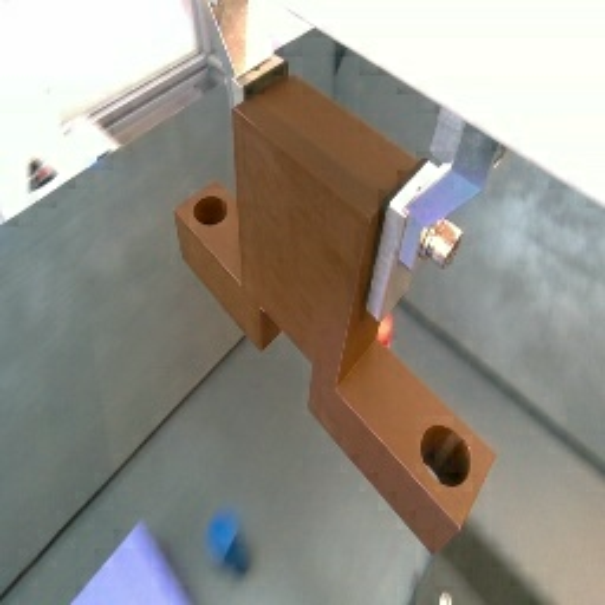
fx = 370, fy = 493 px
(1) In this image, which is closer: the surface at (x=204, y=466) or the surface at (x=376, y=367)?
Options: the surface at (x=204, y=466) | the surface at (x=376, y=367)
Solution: the surface at (x=376, y=367)
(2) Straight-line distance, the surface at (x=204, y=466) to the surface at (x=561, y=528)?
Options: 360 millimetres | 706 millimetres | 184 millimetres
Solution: 360 millimetres
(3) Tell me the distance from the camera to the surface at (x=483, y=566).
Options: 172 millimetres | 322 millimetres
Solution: 322 millimetres
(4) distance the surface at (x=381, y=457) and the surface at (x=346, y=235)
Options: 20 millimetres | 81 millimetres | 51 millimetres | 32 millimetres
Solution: 81 millimetres
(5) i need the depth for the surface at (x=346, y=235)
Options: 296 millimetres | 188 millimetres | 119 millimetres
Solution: 119 millimetres
